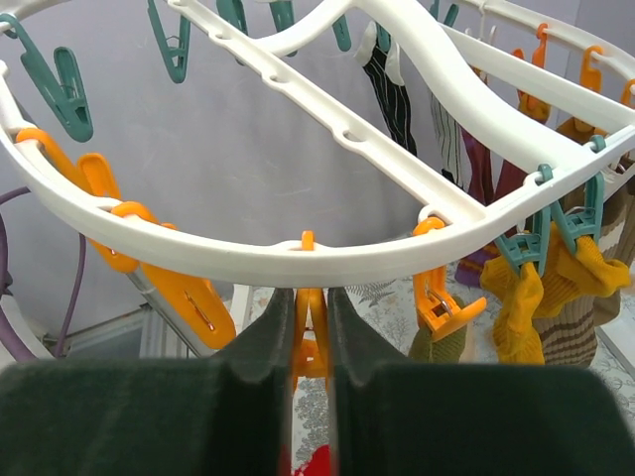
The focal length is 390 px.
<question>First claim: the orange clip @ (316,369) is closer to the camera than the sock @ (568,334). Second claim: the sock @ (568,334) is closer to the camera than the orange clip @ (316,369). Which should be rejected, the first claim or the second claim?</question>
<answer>the second claim</answer>
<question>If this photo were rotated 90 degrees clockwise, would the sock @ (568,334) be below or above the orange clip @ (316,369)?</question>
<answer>below</answer>
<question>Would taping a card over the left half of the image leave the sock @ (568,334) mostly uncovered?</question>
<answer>yes</answer>
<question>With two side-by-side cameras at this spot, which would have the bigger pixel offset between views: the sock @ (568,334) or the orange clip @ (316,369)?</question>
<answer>the orange clip</answer>
